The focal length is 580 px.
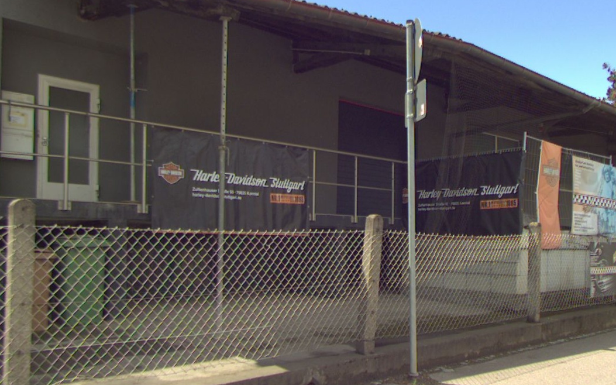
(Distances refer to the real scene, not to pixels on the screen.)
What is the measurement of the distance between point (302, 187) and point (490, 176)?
3725 millimetres

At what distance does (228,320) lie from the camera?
748cm

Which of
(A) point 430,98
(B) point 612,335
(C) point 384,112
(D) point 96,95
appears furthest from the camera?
(C) point 384,112

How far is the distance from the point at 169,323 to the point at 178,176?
1.95 meters

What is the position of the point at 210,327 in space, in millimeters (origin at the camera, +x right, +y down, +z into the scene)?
(-1189, 1592, 7064)

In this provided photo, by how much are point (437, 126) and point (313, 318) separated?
324 inches

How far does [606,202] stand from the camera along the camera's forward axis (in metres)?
11.3

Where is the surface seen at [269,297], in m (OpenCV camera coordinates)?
(-0.65, 1.74, 9.91)

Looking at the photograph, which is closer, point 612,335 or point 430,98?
point 430,98

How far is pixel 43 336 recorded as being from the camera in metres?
6.33

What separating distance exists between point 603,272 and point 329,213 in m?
4.35

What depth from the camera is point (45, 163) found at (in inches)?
414

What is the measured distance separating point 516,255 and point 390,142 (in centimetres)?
530

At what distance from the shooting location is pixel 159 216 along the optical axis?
7.88 metres

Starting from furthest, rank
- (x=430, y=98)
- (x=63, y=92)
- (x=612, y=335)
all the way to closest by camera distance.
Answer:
(x=63, y=92) > (x=612, y=335) > (x=430, y=98)

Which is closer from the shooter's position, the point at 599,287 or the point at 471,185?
the point at 599,287

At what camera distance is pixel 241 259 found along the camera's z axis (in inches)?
419

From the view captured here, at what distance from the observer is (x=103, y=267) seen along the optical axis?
7615 millimetres

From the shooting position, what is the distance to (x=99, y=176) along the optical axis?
957 centimetres

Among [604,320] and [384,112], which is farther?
[384,112]

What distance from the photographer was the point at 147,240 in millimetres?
9522

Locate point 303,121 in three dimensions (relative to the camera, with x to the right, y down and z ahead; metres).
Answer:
(-0.09, -1.36, 11.84)

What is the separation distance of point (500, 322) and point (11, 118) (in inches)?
299
